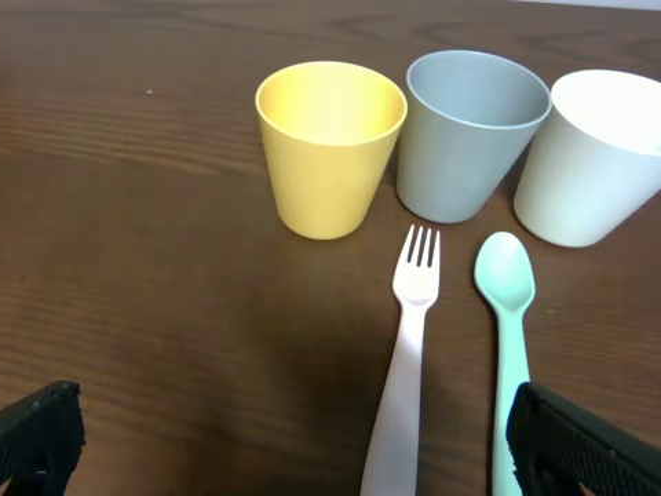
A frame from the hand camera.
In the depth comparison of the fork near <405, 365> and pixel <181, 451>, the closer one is pixel <181, 451>.
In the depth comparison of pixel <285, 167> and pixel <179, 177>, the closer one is pixel <285, 167>.
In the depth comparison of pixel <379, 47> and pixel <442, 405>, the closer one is pixel <442, 405>.
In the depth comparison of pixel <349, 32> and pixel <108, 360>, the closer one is pixel <108, 360>.
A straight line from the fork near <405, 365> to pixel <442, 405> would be 0.025 metres long.
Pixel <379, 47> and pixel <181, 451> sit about 0.396 metres from each other.
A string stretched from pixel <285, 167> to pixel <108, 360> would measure 0.134 metres.
